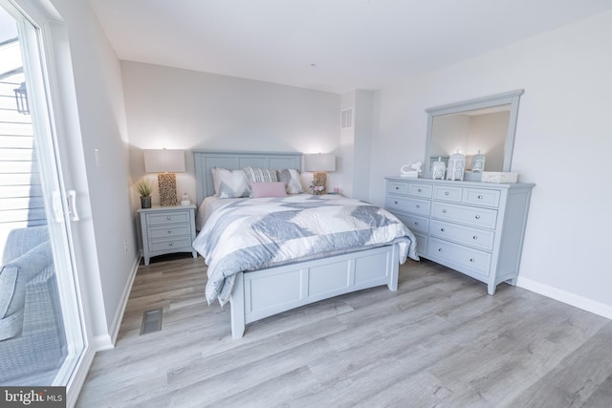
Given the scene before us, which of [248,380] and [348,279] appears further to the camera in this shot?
[348,279]

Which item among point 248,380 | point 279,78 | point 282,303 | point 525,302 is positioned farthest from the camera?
point 279,78

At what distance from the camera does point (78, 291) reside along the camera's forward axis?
1540mm

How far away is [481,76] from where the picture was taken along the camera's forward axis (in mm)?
2912

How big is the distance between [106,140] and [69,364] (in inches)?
64.8

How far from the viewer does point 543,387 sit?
148 cm

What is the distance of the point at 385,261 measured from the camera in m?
2.52

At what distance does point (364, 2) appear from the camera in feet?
6.51

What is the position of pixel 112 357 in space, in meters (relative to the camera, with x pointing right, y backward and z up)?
(-1.27, -1.65, -1.01)

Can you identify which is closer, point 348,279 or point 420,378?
point 420,378

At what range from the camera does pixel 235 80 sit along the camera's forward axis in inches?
150

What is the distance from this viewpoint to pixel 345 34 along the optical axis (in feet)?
8.20

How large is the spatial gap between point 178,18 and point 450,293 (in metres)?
3.65

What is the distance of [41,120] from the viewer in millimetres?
1351

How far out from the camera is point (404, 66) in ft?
10.8

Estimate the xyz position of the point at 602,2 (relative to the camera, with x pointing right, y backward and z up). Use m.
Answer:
(2.30, -1.95, 1.56)

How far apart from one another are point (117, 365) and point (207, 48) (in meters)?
3.03

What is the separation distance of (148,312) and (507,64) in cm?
427

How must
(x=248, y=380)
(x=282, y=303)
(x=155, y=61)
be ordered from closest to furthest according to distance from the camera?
(x=248, y=380) → (x=282, y=303) → (x=155, y=61)

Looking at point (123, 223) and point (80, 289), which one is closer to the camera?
point (80, 289)

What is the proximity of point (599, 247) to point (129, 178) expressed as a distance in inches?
192

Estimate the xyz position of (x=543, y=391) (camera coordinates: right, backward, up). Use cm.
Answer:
(137, -145, -108)

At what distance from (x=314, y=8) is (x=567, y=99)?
243 centimetres
